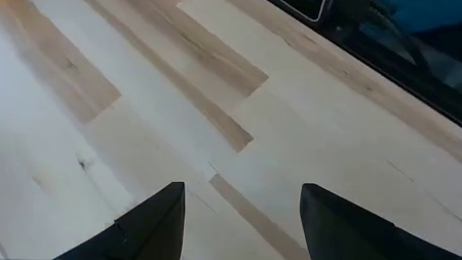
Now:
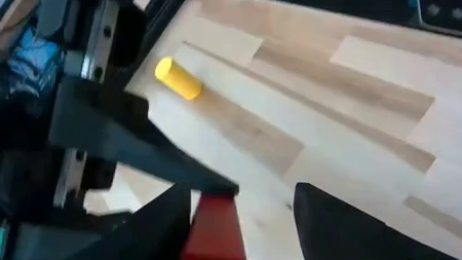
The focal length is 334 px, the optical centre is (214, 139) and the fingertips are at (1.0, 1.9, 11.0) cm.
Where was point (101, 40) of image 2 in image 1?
out of view
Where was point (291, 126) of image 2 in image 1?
[111, 68]
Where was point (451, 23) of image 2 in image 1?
[301, 2]
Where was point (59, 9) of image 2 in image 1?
out of view
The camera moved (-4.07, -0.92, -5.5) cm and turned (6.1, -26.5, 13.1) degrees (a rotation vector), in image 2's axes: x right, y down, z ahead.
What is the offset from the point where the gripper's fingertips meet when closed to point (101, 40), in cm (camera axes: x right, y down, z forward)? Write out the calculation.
In image 1: out of view, so can't triangulate
Estimated depth: about 15.9 cm
Right of the camera = (x - centre x) * depth / focal length = (101 - 214) * 15.9 / 334 = -5.4 cm
Down from the camera = (y - centre y) * depth / focal length = (40 - 139) * 15.9 / 334 = -4.7 cm
Offset = (right, down, depth) - fingertips = (-5.4, -4.7, 15.9) - (1.0, 1.9, 11.0) = (-6.4, -6.6, 4.9) cm
Between the fingers? no
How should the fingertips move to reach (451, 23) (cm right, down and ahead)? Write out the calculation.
In image 1: (301, 2)
Lens distortion: small
Without the rotation = (301, 2) rotated by (-6.1, 26.5, -13.1) degrees = (452, -24)
Shift in y = -24 - 23 = -47 px
Pixels from centre = -24 - 139 = -163 px
Depth = (focal length * move down - pixels from centre * move ahead) / shift = (334 * (-0.92) - (-163) * (-5.5)) / (-47) = (-307.28 - 896.5) / (-47) = -1203.78 / (-47) = 25.6 cm
Right of the camera: about 18.5 cm
Down from the camera: about -9.1 cm
Offset = (right, down, depth) - fingertips = (18.5, -9.1, 25.6) - (1.0, 1.9, 11.0) = (17.5, -11.0, 14.6) cm
Between the fingers? no
